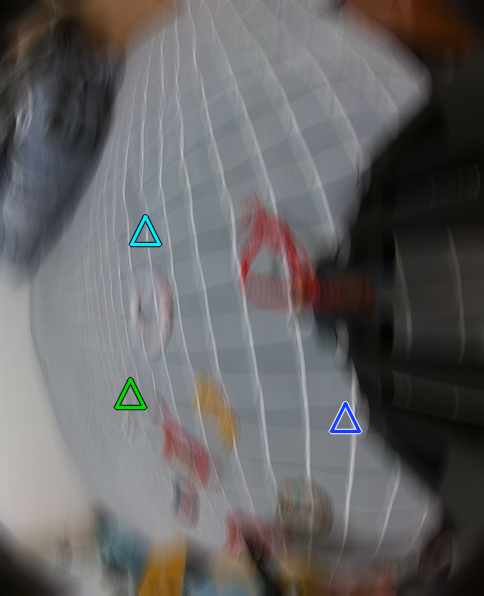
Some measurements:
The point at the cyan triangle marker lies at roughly 23.1 cm from the camera.
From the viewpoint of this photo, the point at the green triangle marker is 27.6 cm away.
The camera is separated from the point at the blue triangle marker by 12.3 cm.
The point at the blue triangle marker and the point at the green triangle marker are 28.2 cm apart.
